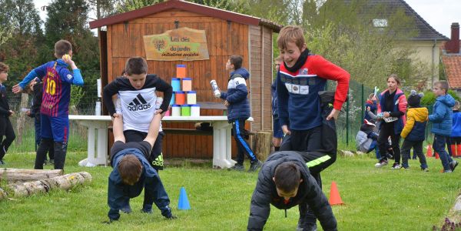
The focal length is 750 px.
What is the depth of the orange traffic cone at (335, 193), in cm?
909.4
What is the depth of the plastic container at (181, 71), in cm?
1476.6
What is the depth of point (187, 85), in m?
14.500
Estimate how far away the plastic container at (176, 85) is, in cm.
1457.0
